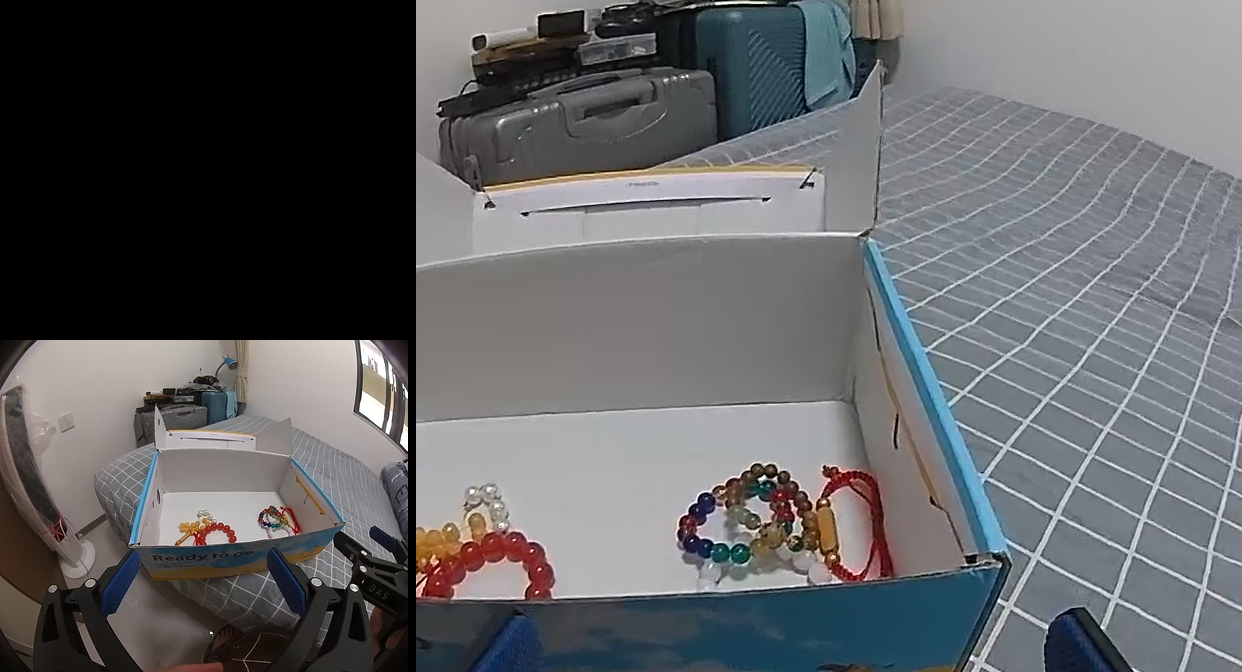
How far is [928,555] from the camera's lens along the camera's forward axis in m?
0.243

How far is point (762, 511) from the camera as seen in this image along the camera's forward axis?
33.1 cm

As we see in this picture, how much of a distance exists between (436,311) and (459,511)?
0.417ft

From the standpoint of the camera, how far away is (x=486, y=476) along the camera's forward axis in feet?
1.124

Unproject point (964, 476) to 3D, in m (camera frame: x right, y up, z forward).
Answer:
(0.046, -0.046, 0.202)

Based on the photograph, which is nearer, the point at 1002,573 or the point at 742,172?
the point at 1002,573

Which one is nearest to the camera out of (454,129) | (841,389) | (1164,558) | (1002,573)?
(1002,573)

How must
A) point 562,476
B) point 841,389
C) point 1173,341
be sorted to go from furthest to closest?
point 1173,341, point 841,389, point 562,476

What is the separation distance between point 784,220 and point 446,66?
0.770m

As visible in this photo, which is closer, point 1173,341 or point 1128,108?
point 1173,341

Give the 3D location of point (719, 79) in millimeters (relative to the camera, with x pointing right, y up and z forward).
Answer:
(-198, 488, 1096)

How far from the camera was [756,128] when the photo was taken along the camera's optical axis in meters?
1.163

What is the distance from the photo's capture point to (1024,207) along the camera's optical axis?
2.826 ft

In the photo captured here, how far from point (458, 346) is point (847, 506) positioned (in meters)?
0.269

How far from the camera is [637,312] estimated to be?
0.367 meters

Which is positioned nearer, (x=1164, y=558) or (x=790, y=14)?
(x=1164, y=558)

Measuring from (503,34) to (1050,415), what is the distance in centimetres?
101.1

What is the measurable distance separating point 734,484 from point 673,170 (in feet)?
1.185

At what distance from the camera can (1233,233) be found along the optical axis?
86.4 centimetres

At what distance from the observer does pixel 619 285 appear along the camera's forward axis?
1.166ft

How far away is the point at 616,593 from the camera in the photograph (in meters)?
0.280

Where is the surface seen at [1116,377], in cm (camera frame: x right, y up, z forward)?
(24.1, -2.7, 48.6)

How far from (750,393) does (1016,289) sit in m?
0.339
